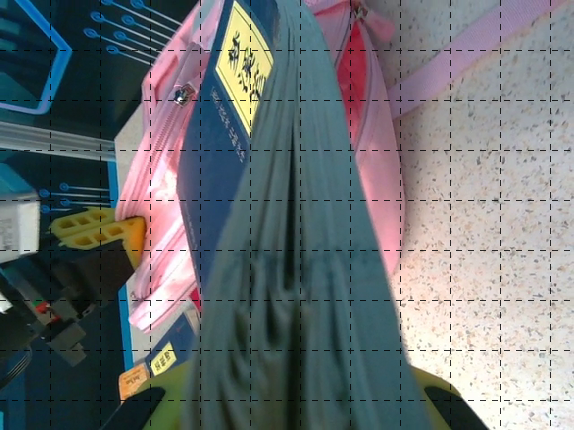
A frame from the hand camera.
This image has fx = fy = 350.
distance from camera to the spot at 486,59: 255 mm.
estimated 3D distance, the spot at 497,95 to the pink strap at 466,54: 43 mm.
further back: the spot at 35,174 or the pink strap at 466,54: The spot at 35,174.
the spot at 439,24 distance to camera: 280 mm.
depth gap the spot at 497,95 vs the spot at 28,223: 59 mm.
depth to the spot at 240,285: 71 mm.
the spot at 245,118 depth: 134 mm.
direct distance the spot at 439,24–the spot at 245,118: 234 mm.
